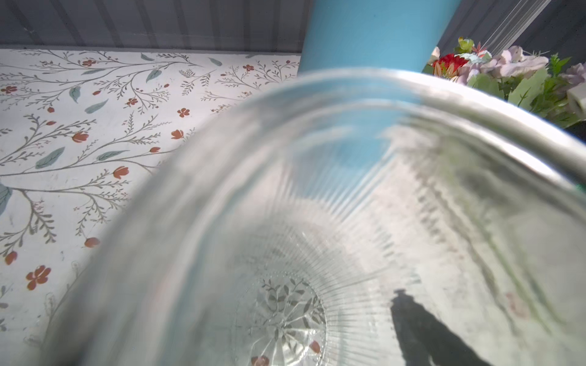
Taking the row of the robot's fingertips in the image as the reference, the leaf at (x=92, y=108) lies above it.
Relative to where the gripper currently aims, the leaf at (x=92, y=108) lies 25.9 cm left and 4.9 cm up.
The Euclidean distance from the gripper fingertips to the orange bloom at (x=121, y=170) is 24.6 cm.
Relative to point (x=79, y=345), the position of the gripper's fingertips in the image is higher.
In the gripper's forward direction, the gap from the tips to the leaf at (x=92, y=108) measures 22.3 cm.
